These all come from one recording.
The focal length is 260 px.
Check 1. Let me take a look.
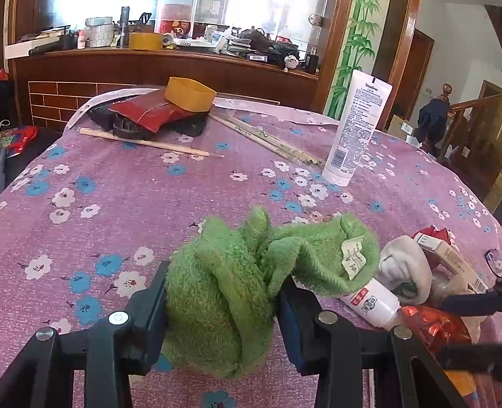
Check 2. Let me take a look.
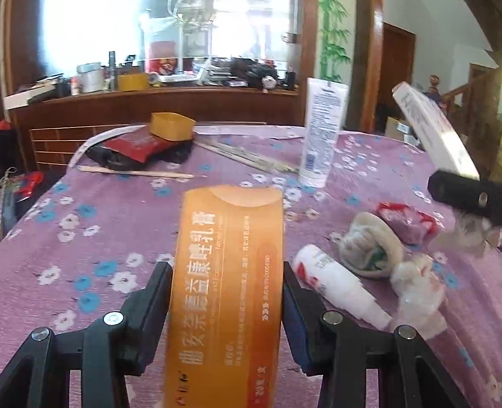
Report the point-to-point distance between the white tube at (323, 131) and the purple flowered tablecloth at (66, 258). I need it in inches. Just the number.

14.2

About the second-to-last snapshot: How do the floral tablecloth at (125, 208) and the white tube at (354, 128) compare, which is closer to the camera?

floral tablecloth

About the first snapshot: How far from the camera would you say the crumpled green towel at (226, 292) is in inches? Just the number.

3.6

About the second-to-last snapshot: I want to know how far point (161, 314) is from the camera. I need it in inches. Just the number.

3.3

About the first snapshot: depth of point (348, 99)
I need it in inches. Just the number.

11.8

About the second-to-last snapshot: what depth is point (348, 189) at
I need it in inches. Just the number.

13.9

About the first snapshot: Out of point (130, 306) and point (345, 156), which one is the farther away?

point (345, 156)

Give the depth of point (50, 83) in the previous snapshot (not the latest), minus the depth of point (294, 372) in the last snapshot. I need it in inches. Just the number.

20.0

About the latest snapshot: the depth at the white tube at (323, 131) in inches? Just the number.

13.9

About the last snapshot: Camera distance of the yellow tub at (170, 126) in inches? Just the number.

15.3

